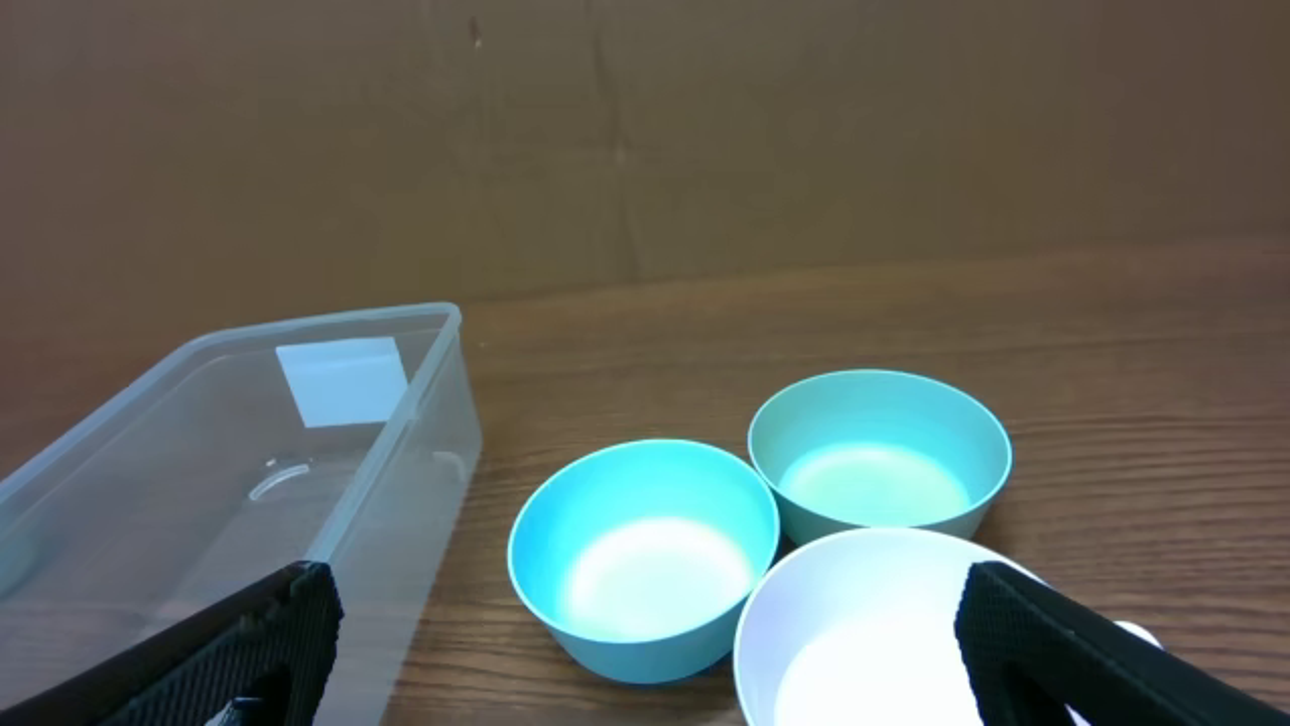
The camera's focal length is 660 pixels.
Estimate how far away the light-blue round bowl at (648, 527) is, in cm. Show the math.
Physical size ≈ 11.8 cm
Edges: (586, 666), (688, 442)
Size in the image = sqrt((688 - 586)^2 + (666 - 442)^2) = 246 px
Depth = focal length * physical size / size in the image = 660 * 11.8 / 246 = 31.7 cm
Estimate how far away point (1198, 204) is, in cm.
54.2
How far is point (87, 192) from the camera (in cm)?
64.6
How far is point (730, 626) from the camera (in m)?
0.260
